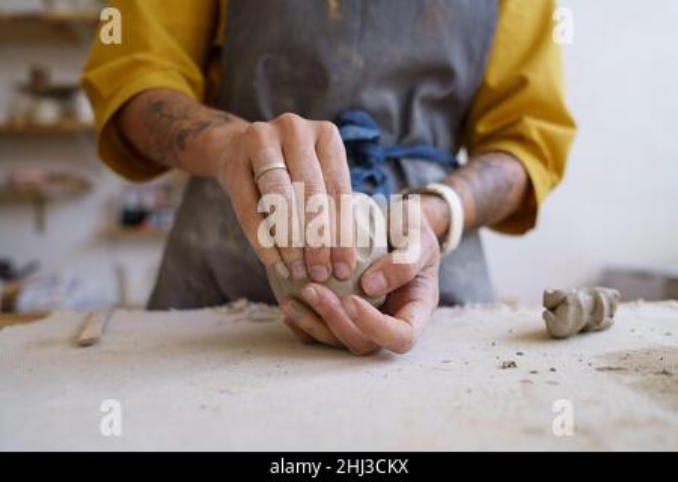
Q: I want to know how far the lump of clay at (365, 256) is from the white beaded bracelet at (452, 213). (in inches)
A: I'd say 4 inches.
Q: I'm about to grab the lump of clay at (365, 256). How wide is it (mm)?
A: Maybe 67 millimeters.
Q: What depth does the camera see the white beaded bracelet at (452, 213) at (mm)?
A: The white beaded bracelet at (452, 213) sits about 564 millimeters away.
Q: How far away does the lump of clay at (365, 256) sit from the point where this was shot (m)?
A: Somewhere near 0.47 meters.
